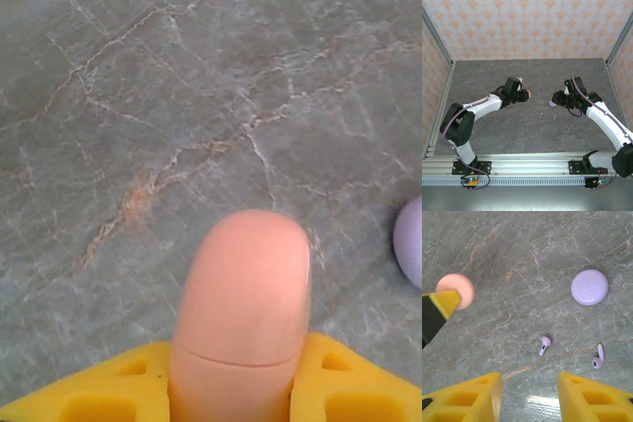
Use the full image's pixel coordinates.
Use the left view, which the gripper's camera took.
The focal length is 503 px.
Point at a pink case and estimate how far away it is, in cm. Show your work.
Location: (241, 322)
Opposite edges: (174, 337), (298, 359)
Span in the image = sqrt((298 - 174)**2 + (359 - 337)**2) = 126 px
Real span ~ 1.9 cm
Distance = focal length * real span / span in the image = 503 * 1.9 / 126 = 7.6 cm
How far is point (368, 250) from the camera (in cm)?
24.2
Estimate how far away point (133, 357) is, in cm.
8.1
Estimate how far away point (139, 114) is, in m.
0.20
